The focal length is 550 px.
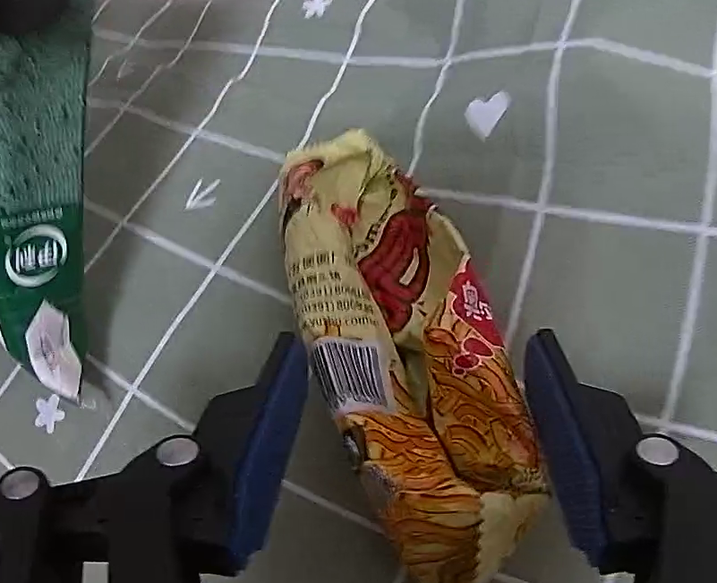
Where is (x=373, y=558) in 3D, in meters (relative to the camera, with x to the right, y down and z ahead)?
(0.002, 0.067, 0.127)

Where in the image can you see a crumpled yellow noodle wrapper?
(414, 350)

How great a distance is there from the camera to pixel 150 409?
0.156 metres

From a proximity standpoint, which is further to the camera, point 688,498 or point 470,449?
point 470,449

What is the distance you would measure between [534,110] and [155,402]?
5.55 inches

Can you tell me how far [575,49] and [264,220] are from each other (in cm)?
11.4

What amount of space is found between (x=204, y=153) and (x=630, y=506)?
19.1cm

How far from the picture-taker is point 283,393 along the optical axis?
0.329 feet

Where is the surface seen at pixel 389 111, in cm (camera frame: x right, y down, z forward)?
(1.1, -6.3, 18.7)

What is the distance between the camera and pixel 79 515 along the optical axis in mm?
75

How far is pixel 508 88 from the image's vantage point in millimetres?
154

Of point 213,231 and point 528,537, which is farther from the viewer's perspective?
point 213,231

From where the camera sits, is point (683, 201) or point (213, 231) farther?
point (213, 231)

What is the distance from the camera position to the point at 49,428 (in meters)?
0.157

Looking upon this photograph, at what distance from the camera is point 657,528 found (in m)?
0.064

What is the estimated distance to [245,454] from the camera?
84 mm

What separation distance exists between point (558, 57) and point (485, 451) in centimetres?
11.0

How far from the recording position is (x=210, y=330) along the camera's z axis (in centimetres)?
16.7
